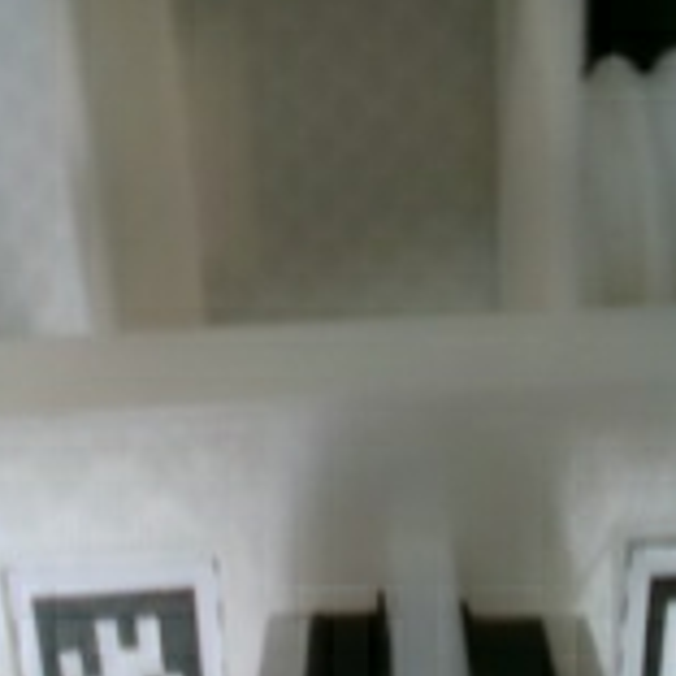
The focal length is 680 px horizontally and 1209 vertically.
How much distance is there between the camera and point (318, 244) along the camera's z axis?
134mm

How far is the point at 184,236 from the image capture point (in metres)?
0.134

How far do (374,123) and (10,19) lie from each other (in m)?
0.066

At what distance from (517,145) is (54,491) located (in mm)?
87

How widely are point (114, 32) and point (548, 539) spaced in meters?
0.093

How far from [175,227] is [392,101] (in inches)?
1.72

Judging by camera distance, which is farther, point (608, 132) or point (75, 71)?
point (75, 71)

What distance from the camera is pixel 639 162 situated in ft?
0.287

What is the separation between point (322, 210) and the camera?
0.132m

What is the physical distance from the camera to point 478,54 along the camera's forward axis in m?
0.124

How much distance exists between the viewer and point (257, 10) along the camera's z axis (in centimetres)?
12.4

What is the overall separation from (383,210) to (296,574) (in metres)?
0.065

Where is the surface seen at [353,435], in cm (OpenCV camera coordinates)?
(0.2, 0.6, 7.1)

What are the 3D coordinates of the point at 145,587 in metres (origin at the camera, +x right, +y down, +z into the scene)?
(-0.021, 0.015, 0.077)

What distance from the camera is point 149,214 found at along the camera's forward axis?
0.133 m

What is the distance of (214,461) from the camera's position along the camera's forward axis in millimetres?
73

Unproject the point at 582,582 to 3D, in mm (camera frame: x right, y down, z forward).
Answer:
(26, 15, 73)

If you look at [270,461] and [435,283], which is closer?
[270,461]

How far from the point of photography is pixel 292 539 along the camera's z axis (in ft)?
0.243

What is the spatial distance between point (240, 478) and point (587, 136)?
5.2 cm

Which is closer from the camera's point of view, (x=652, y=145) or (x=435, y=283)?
(x=652, y=145)
